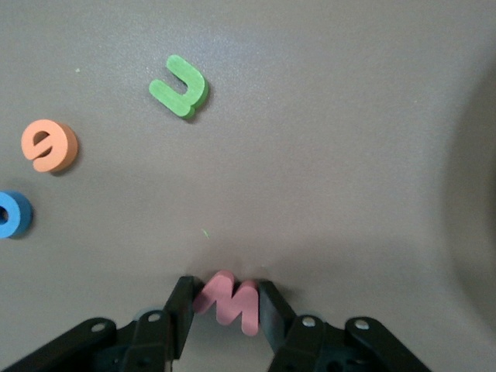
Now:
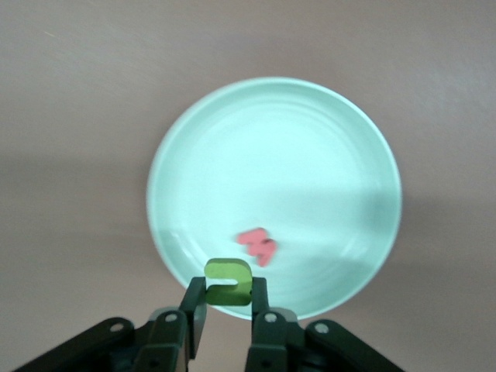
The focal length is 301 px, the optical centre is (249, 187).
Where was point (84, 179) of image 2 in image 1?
[347, 90]
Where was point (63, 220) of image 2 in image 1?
[285, 159]
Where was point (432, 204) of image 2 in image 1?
out of view
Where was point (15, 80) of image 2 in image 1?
out of view
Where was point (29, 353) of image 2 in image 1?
out of view
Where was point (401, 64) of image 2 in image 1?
out of view
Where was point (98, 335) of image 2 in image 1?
on the gripper
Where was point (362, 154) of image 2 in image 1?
out of view
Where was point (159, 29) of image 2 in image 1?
out of view
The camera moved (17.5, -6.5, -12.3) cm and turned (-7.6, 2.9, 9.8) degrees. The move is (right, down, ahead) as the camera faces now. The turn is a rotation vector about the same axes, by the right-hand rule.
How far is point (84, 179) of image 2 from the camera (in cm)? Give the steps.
In image 1: (347, 90)
Lens distortion: small
Without the rotation = (347, 90) rotated by (7.6, -2.9, -9.8) degrees = (313, 31)
Disparity in x = 313 − 84 = 229 px
Pixels from centre = 313 − 249 = 64 px
Depth = (focal length × move right − pixels from centre × move ahead) / disparity = (301 × 17.5 − 64 × (-12.3)) / 229 = (5267.5 − (-787.2)) / 229 = 6054.7 / 229 = 26.4 cm
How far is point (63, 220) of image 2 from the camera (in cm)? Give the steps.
In image 1: (285, 159)
Lens distortion: small
Without the rotation = (285, 159) rotated by (7.6, -2.9, -9.8) degrees = (261, 114)
Disparity in x = 261 − 63 = 198 px
Pixels from centre = 261 − 249 = 12 px
Depth = (focal length × move right − pixels from centre × move ahead) / disparity = (301 × 17.5 − 12 × (-12.3)) / 198 = (5267.5 − (-147.6)) / 198 = 5415.1 / 198 = 27.3 cm
